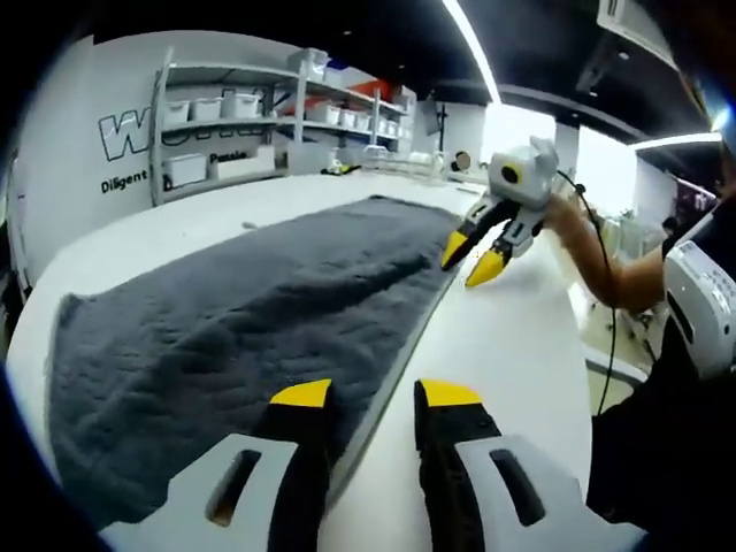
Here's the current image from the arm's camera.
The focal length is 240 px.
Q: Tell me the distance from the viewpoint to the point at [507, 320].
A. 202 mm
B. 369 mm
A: A. 202 mm
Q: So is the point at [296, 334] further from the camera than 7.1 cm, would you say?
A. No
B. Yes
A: B. Yes
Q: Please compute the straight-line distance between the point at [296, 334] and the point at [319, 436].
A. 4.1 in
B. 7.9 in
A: A. 4.1 in
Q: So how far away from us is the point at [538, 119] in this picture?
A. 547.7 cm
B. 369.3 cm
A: B. 369.3 cm
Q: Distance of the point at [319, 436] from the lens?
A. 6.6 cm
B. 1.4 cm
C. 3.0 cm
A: A. 6.6 cm
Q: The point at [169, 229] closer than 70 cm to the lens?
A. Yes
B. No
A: A. Yes
